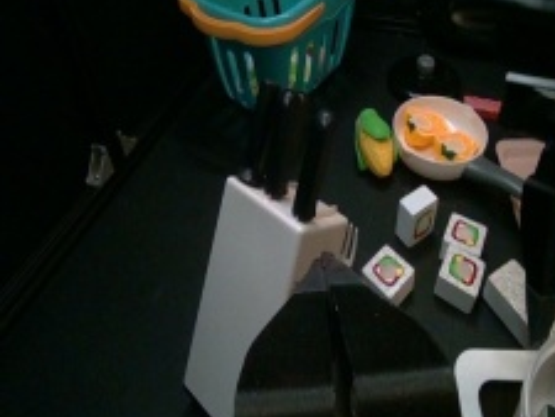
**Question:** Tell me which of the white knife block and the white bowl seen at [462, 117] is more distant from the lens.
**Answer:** The white bowl

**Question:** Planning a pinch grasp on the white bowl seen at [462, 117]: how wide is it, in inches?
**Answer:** 4.1 inches

